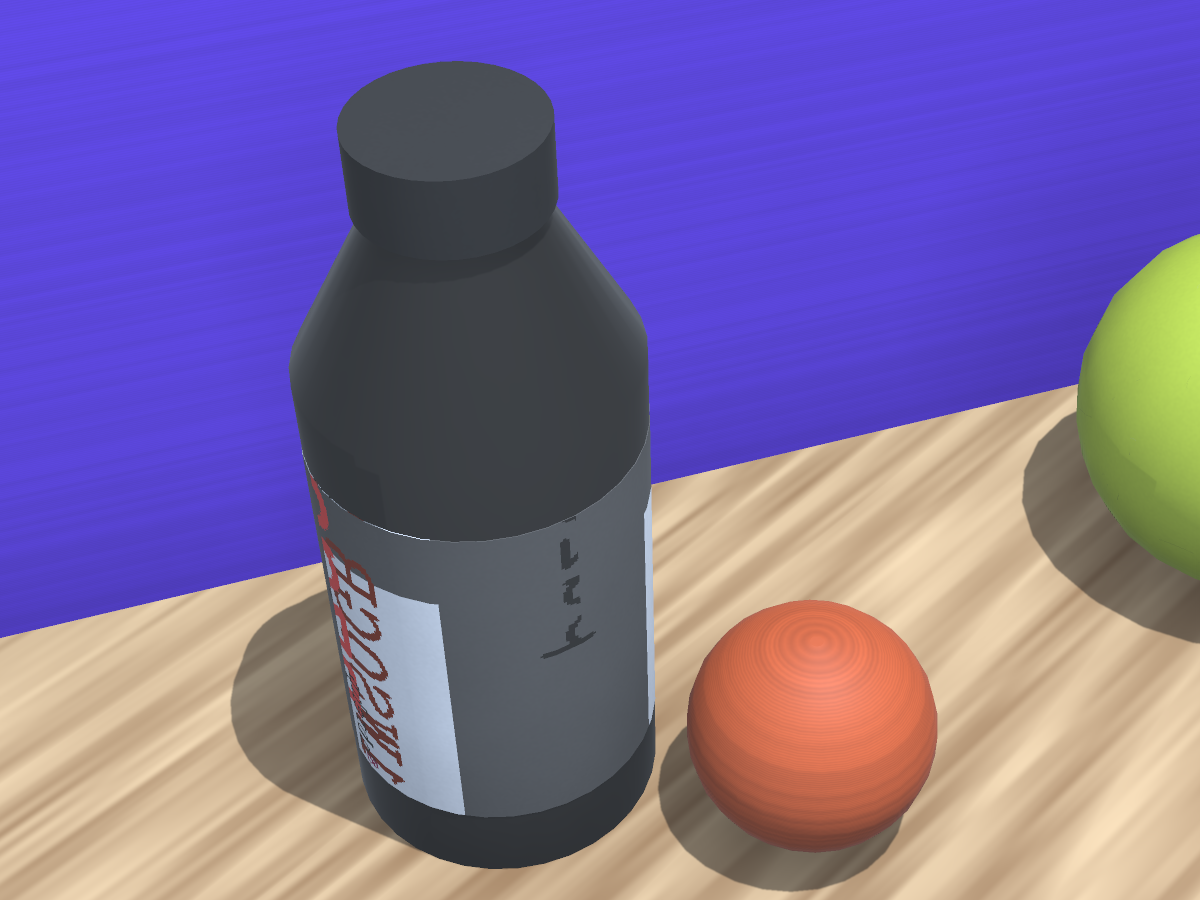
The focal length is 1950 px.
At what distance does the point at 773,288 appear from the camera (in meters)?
0.386

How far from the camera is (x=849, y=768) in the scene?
315 mm

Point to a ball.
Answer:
(812, 726)

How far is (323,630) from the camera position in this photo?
15.11 inches

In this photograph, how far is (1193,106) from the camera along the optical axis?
0.387 meters

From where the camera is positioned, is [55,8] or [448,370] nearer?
[448,370]

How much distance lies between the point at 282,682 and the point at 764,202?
0.130 m

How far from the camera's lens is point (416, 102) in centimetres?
27.2

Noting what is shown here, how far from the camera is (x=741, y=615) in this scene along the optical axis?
1.258 feet

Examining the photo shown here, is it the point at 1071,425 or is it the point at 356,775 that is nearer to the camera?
the point at 356,775

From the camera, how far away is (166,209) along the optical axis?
1.092 feet

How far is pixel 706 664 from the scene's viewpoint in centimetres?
33.2

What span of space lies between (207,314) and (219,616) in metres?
0.069

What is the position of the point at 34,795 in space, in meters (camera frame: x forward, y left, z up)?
(0.356, 0.103, -0.063)

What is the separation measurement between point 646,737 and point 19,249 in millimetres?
137

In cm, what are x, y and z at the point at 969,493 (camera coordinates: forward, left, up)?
(40.7, -7.7, -0.9)

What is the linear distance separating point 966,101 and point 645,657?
12.5cm

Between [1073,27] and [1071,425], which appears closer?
[1073,27]
